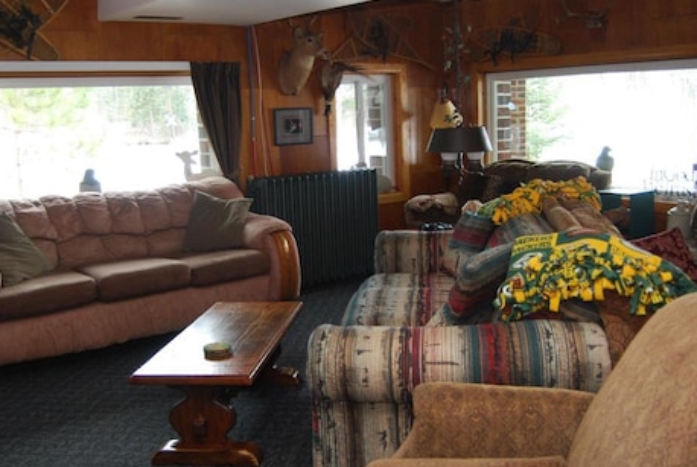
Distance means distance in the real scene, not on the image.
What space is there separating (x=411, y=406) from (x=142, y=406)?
1978 mm

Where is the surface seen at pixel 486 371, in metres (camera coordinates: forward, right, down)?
(2.36, 0.42, 0.42)

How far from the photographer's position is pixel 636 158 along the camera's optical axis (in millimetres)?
6561

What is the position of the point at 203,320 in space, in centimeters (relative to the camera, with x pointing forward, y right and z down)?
(395, -74, 44)

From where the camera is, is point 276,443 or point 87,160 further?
point 87,160

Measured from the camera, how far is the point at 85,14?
5642 mm

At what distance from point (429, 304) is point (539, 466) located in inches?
67.3

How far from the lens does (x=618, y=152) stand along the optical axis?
264 inches

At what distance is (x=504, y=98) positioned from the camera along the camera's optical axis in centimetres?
751

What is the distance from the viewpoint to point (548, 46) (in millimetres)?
6727

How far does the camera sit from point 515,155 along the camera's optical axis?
24.8 feet

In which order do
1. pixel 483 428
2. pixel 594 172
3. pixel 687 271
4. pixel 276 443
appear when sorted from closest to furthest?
pixel 483 428
pixel 687 271
pixel 276 443
pixel 594 172

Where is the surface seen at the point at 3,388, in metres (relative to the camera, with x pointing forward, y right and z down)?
(4.38, -1.92, 0.87)

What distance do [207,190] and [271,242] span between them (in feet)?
2.57

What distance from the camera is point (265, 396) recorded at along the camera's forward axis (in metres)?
4.05

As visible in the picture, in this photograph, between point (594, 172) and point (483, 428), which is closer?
point (483, 428)

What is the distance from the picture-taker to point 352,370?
246cm

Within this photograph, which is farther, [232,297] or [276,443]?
[232,297]

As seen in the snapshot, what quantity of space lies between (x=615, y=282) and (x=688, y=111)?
434 centimetres

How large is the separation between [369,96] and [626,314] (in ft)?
16.8

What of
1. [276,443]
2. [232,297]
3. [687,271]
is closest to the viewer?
[687,271]

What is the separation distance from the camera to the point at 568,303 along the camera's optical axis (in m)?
2.53

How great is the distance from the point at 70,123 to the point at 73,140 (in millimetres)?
126
